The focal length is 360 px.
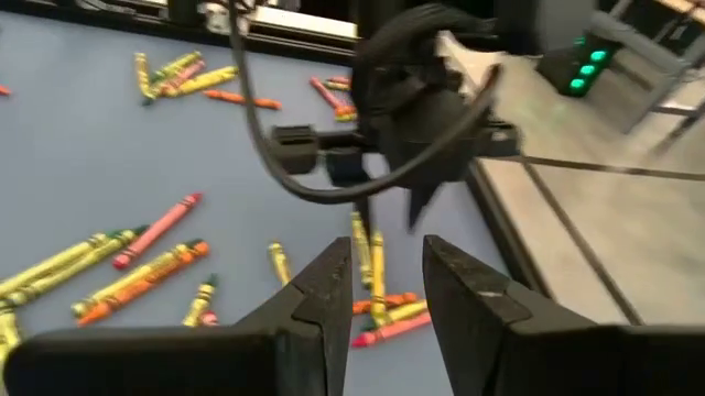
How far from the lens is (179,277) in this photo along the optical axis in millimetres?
266

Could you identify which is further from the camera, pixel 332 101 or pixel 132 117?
pixel 332 101

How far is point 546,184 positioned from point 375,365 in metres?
2.04

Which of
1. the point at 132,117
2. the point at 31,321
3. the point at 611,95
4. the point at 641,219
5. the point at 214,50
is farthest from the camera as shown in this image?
the point at 611,95

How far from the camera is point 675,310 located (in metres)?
1.52

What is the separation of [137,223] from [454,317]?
288mm

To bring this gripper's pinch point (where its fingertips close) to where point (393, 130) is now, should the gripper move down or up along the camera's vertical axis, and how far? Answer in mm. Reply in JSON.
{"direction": "up", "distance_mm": 59}

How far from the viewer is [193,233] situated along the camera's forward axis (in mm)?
295

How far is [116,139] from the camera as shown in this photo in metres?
0.35

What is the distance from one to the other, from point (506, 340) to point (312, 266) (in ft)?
0.14

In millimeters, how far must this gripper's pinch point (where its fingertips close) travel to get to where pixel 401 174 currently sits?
96

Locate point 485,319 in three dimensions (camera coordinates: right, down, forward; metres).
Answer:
(0.024, 0.022, 0.065)

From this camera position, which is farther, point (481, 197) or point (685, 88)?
point (685, 88)

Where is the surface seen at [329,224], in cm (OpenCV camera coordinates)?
(-2.1, 2.6, 33.4)

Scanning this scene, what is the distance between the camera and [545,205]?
183.7 centimetres

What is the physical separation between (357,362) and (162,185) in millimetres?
227

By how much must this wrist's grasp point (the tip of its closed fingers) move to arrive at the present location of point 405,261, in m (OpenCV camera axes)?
(0.038, 0.039, 0.216)

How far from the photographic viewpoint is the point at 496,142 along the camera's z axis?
0.25 meters

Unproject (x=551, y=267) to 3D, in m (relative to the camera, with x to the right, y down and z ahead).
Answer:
(0.855, 0.304, 1.536)

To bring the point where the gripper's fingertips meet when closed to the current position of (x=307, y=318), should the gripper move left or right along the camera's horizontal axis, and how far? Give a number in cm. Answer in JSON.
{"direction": "left", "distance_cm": 1.8}

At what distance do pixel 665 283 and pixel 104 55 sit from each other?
217.4cm

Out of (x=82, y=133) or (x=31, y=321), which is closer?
(x=31, y=321)

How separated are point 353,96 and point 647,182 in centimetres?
272.4

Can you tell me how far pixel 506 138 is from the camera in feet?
0.83

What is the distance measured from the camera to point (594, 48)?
2.75 meters

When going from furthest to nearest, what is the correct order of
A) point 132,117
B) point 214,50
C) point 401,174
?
point 214,50
point 132,117
point 401,174

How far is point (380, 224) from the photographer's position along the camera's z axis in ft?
1.14
